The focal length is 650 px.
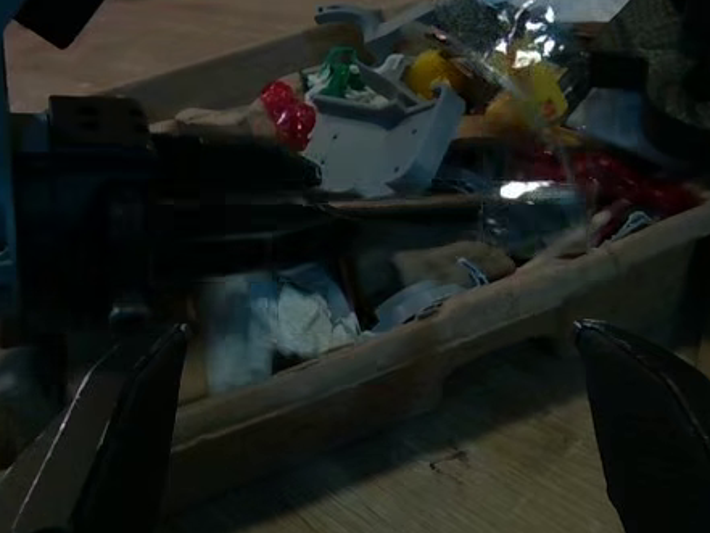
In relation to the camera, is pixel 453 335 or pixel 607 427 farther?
pixel 453 335

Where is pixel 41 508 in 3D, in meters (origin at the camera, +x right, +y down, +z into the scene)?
(-0.032, 0.024, 0.064)

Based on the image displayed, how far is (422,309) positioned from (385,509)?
60 millimetres

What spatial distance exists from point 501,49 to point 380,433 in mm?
149

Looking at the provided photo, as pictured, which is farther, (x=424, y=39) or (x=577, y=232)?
(x=424, y=39)

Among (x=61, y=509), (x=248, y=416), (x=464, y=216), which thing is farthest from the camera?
(x=464, y=216)

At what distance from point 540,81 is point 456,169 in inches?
1.68

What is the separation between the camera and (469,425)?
206 mm

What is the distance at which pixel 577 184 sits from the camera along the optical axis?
8.51 inches

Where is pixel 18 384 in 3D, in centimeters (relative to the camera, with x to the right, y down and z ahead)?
(-8.6, 3.0, 16.3)

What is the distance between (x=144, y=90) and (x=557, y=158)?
0.25 m

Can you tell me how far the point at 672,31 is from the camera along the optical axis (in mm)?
209

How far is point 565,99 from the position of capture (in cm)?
23.1

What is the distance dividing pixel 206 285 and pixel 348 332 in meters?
0.04

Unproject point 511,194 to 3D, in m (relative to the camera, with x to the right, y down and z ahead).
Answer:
(0.051, -0.024, 0.217)

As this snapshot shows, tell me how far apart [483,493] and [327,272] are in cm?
7.7

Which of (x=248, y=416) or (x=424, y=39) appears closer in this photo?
(x=248, y=416)

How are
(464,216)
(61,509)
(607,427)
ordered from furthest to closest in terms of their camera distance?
(464,216) → (607,427) → (61,509)

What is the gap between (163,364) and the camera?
0.09 meters

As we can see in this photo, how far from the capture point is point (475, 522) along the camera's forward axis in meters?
0.18

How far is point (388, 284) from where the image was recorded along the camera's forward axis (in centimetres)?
20.2

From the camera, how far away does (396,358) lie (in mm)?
167

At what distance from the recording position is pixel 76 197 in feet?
0.53
